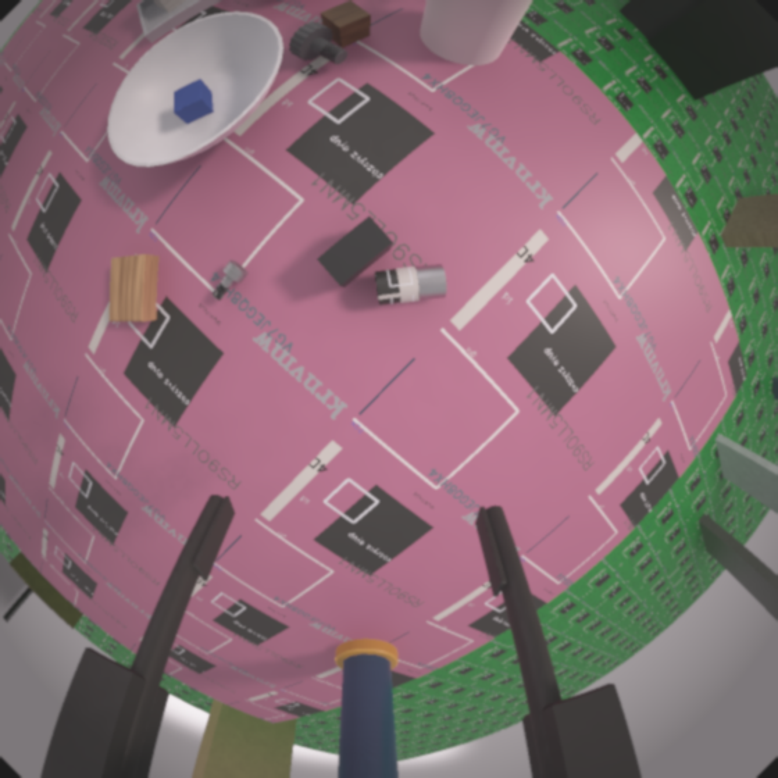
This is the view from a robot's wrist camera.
gripper tip distance to the block seen at [348, 22] = 35.4 cm.
left-right and up-down from the gripper axis to the battery seen at [410, 284] = Right by 3.0 cm, then up by 5.7 cm.
gripper lateral delta to the block seen at [134, 288] = Left by 20.1 cm.
planar end effector move to the bolt seen at [228, 281] = Left by 11.0 cm, then up by 6.4 cm.
the battery seen at [410, 284] distance from lens = 22.5 cm.
forward reach from the jaw tips to the bolt seen at [228, 281] = 16.1 cm.
the bolt seen at [316, 42] relative to gripper = Left by 4.5 cm, then up by 27.6 cm, then forward by 19.3 cm.
